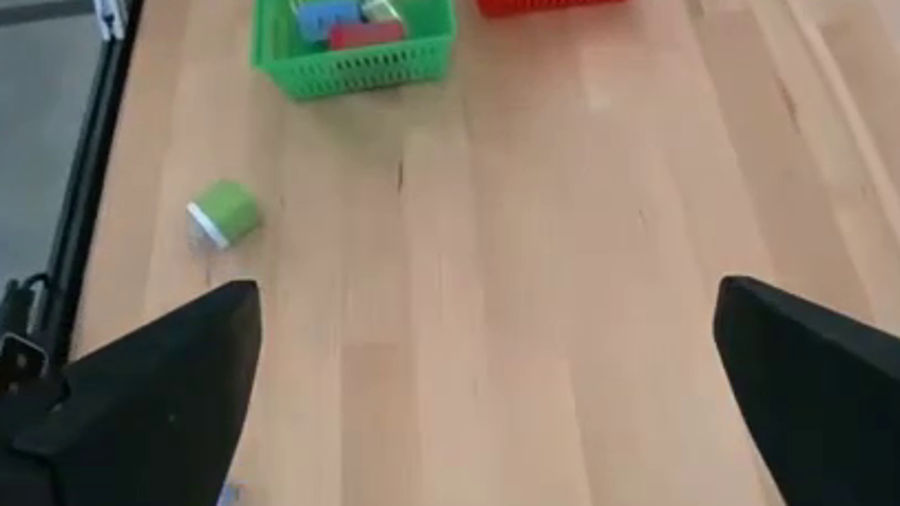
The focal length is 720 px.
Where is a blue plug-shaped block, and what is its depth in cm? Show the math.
Position in the image: (328, 12)
Edge pixels: (299, 25), (359, 10)
Apparent span = √((359 - 299)² + (25 - 10)²) = 62 px
True span ≈ 4.8 cm
Depth = focal length · true span / apparent span = 720 · 4.8 / 62 = 55.7 cm
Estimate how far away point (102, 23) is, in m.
0.635
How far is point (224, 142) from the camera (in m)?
0.564
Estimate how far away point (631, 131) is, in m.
0.527
